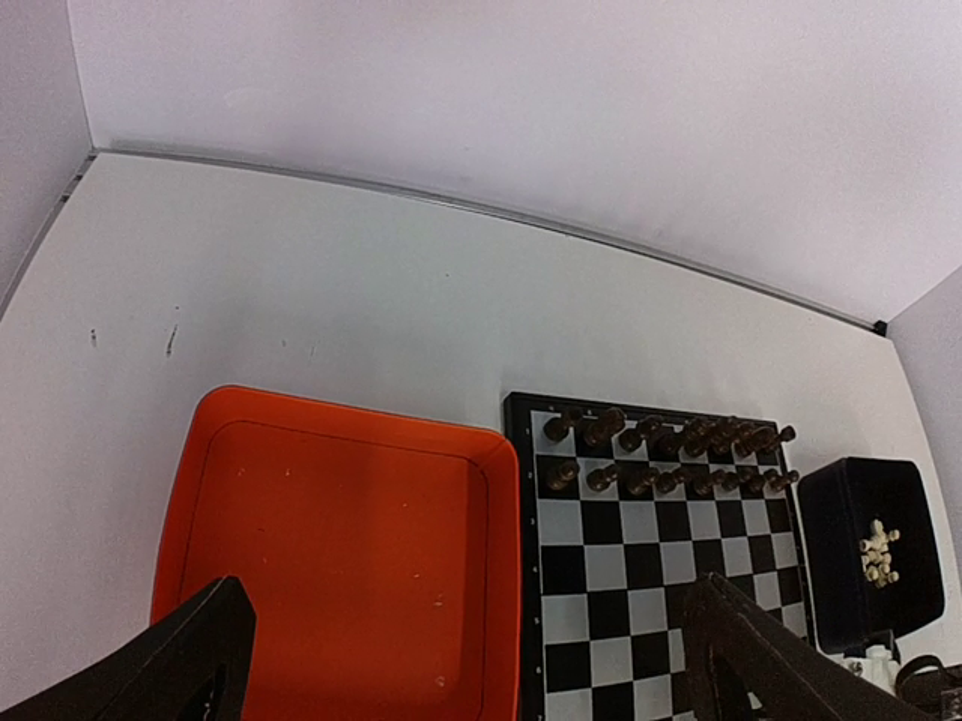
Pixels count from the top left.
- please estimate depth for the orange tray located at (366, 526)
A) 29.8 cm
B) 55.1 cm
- A
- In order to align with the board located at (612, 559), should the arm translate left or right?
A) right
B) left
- A
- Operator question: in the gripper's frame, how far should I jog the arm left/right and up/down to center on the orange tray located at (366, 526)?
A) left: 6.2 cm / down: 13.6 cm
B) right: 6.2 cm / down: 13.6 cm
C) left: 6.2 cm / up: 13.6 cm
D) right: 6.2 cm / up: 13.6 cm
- A
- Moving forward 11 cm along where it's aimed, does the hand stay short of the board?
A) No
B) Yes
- B
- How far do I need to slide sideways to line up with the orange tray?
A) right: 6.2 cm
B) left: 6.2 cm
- B
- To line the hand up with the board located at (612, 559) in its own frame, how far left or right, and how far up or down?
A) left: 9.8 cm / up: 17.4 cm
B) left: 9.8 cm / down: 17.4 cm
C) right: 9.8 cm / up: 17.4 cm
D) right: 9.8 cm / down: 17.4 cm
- D
